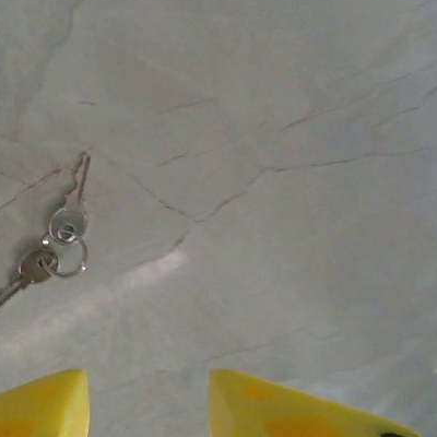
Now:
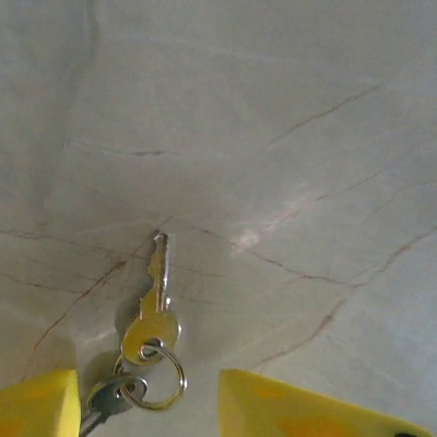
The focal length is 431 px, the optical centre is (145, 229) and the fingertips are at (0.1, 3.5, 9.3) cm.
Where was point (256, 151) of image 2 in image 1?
[148, 119]
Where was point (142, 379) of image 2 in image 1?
[57, 255]
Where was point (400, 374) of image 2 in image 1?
[221, 292]
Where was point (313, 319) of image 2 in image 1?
[170, 239]
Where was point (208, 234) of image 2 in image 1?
[113, 163]
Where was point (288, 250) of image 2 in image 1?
[160, 187]
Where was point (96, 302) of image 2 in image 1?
[37, 193]
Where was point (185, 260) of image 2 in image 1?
[97, 177]
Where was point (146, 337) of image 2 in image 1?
[65, 224]
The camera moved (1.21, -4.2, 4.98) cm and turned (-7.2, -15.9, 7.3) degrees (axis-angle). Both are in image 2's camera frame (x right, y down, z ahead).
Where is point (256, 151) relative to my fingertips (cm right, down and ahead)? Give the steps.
Same point in image 1: (148, 119)
Lens distortion: small
Without the rotation = (148, 119) rotated by (7.2, 15.9, -7.3) degrees = (254, 46)
Disparity in y = 46 - 151 = -105 px
Pixels from centre = 46 - 229 = -183 px
Depth = (focal length * move down - pixels from centre * move ahead) / disparity = (431 * (-4.2) - (-183) * 4.98) / (-105) = (-1810.2 - (-911.34)) / (-105) = -898.86 / (-105) = 8.6 cm
Right of the camera = (x - centre x) * depth / focal length = (256 - 145) * 8.6 / 431 = 2.2 cm
Down from the camera = (y - centre y) * depth / focal length = (151 - 229) * 8.6 / 431 = -1.6 cm
From the fingertips = (right, down, depth) - fingertips = (2.2, -1.6, 8.6) - (0.1, 3.5, 9.3) = (2.1, -5.1, -0.7) cm
Is that point where the fingertips would close? no
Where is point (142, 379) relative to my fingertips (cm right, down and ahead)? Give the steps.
Same point in image 1: (57, 255)
Lens distortion: small
Without the rotation = (57, 255) rotated by (7.2, 15.9, -7.3) degrees = (178, 204)
Disparity in y = 204 - 379 = -175 px
Pixels from centre = 204 - 229 = -25 px
Depth = (focal length * move down - pixels from centre * move ahead) / disparity = (431 * (-4.2) - (-25) * 4.98) / (-175) = (-1810.2 - (-124.5)) / (-175) = -1685.7 / (-175) = 9.6 cm
Right of the camera = (x - centre x) * depth / focal length = (142 - 145) * 9.6 / 431 = -0.1 cm
Down from the camera = (y - centre y) * depth / focal length = (379 - 229) * 9.6 / 431 = 3.3 cm
From the fingertips = (right, down, depth) - fingertips = (-0.1, 3.3, 9.6) - (0.1, 3.5, 9.3) = (-0.2, -0.2, 0.3) cm
Is that point where the fingertips would close? yes
